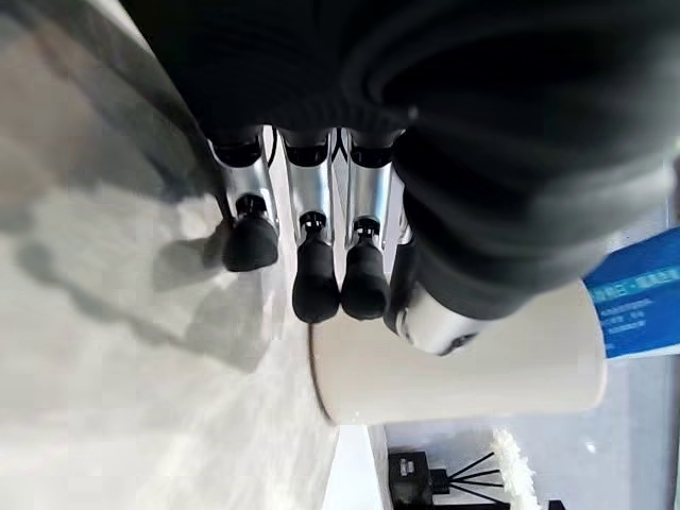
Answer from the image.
(1) What's the 3D distance point (125,417) to point (451,376), in centimeters?
Solution: Looks like 16.2 cm.
(2) Let me know whether point (125,417) is farther from the camera than 9 cm.
Solution: No.
(3) Of the two, point (265,443) and point (139,58), which is closest to the camera?
Solution: Point (139,58) is the nearer one.
(4) What's the range from the camera to point (497,296), in centimeters?
Solution: About 7.3 cm.
